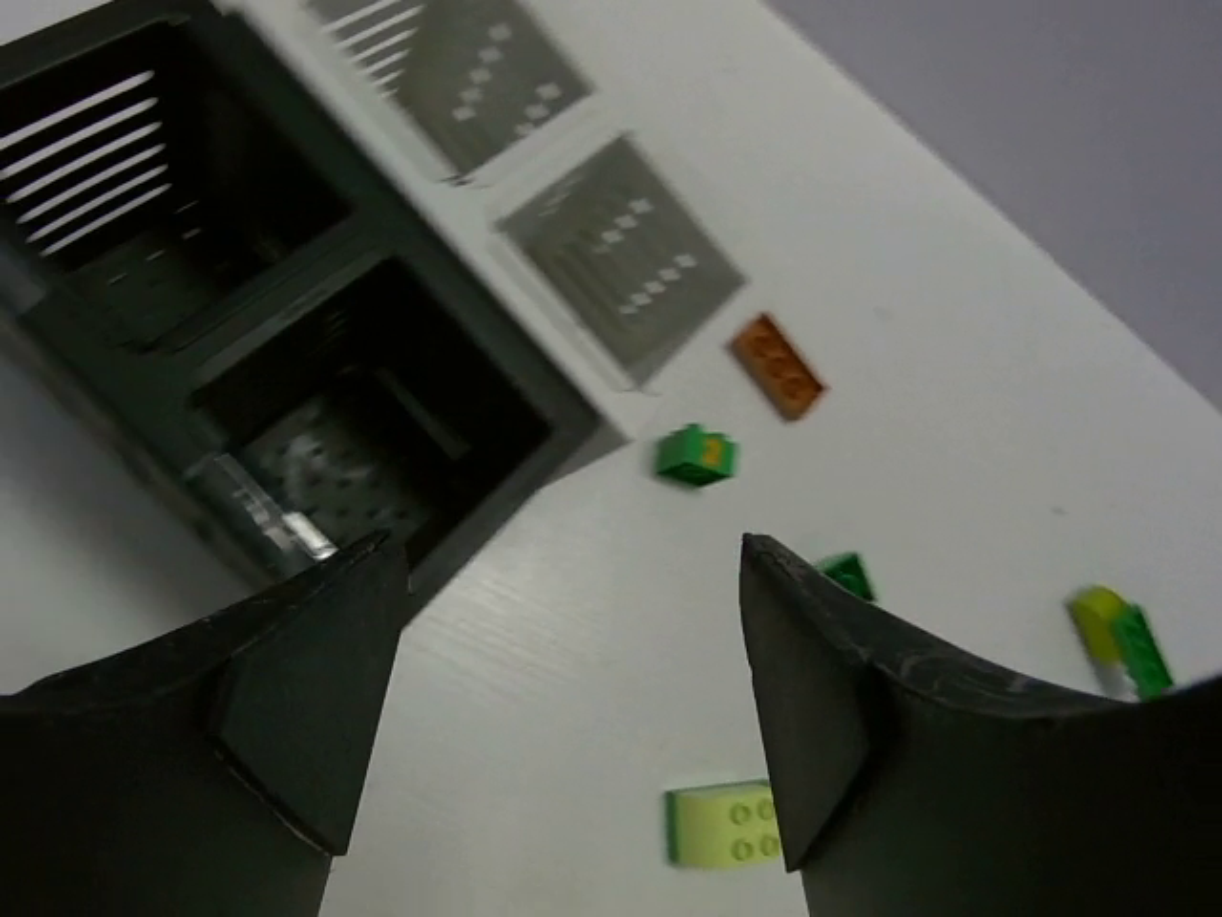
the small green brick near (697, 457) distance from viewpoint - 38.9 centimeters
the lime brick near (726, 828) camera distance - 35.4 centimeters
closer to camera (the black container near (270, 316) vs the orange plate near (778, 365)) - The black container
